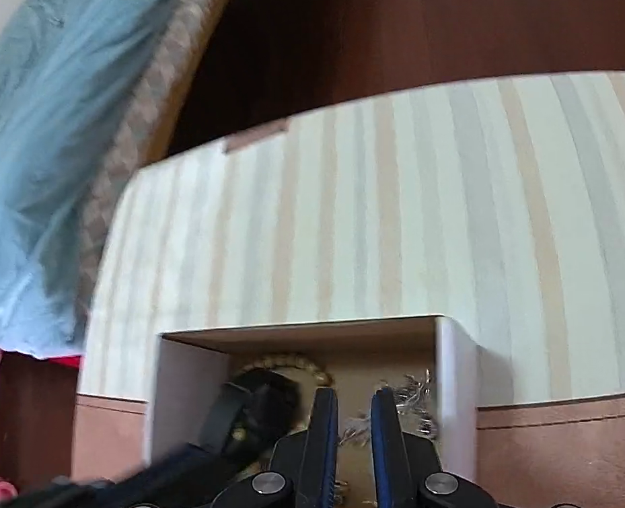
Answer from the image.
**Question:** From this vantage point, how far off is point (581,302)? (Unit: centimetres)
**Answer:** 19 cm

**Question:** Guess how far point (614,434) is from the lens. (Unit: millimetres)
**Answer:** 154 mm

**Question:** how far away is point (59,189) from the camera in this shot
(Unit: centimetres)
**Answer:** 45 cm

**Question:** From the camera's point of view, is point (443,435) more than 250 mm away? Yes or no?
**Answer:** No

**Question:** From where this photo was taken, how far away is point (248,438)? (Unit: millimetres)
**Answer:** 234 mm

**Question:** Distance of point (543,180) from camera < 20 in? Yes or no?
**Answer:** Yes

